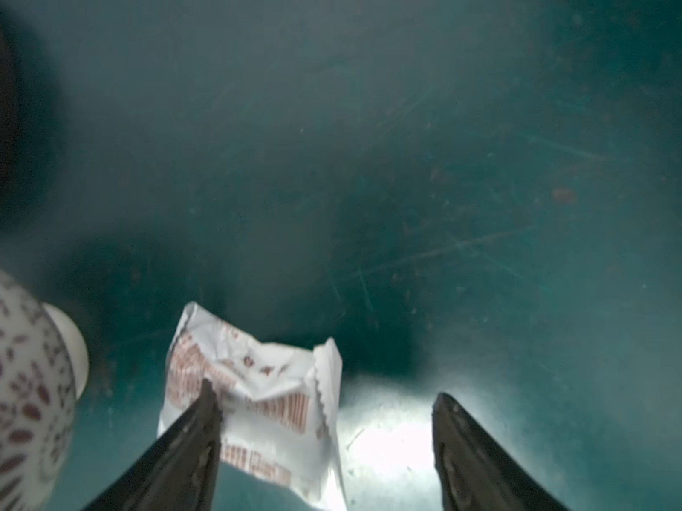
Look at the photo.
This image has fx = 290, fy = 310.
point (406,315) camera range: 113 millimetres
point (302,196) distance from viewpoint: 111 millimetres
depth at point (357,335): 115 millimetres
